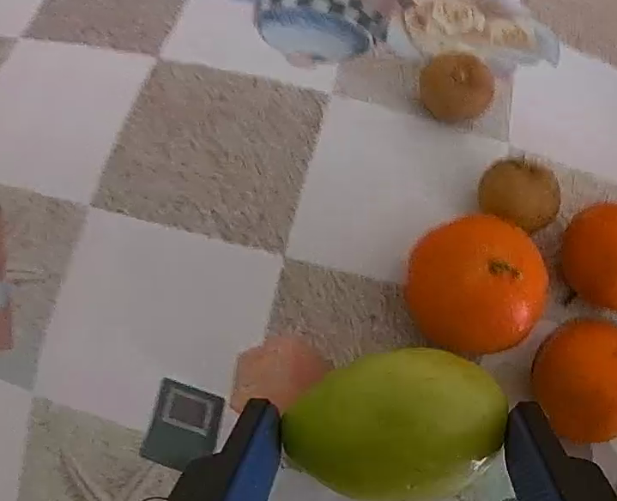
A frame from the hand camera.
Operator: whether the point at x=481, y=186 is farther from the viewer than the green mango at x=396, y=427
Write 1 for yes and 0 for no.
Robot: 1
Operator: whether the worktop at x=172, y=148 is farther from the viewer than the point at x=200, y=406
Write 1 for yes and 0 for no.
Robot: 1
Operator: whether the point at x=495, y=247 is farther from the viewer than the point at x=399, y=316
Write 1 for yes and 0 for no.
Robot: 0
Operator: Estimate how far from the lens the point at x=424, y=71 is.
Robot: 0.169 m
